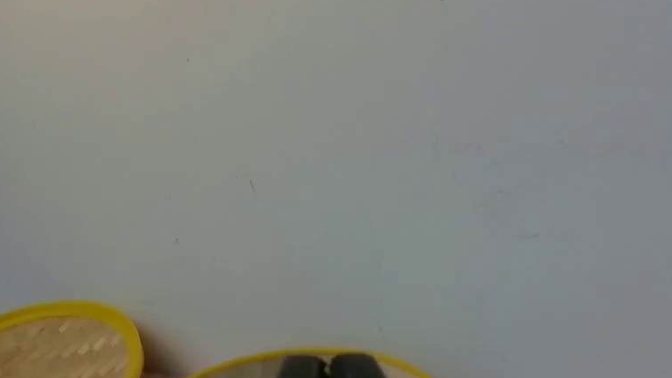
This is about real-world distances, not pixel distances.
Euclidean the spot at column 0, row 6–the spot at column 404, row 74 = 34cm.
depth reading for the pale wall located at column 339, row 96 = 56cm.
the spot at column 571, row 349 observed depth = 55cm.
